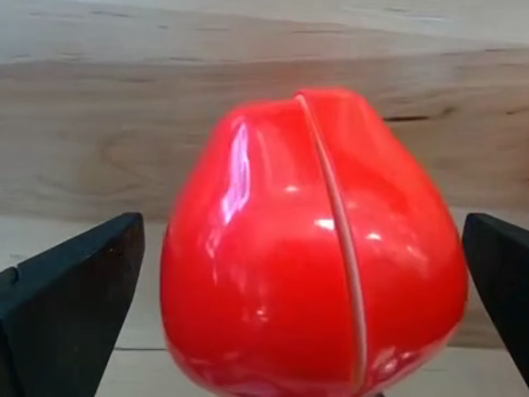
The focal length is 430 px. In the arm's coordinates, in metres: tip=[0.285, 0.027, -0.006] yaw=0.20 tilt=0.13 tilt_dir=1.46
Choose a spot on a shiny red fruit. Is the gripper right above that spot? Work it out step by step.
Shiny red fruit: pixel (310, 249)
Where the gripper would land: (314, 236)
Error right in the picture ≈ -0.005 m
Error up in the picture ≈ 0.012 m, after correcting for the viewing angle (in raw pixels, the point is below the landing spot)
Picture right, in the arm's axes = (cos(yaw), sin(yaw)) = (cos(0.20), sin(0.20)) = (0.980, 0.199)
Picture up, in the arm's axes = (-sin(yaw), cos(yaw)) = (-0.199, 0.980)
Move = error right × picture right + error up × picture up = -0.005 × (0.980, 0.199) + 0.012 × (-0.199, 0.980) = (-0.007, 0.011) m
Target = tip + move = (0.285, 0.027) + (-0.007, 0.011) = (0.278, 0.038) m
Length of the move = √((-0.007)² + 0.011²) = 0.013 m
Lined up (within 0.02 m)? 0.013 < 0.02, so yes
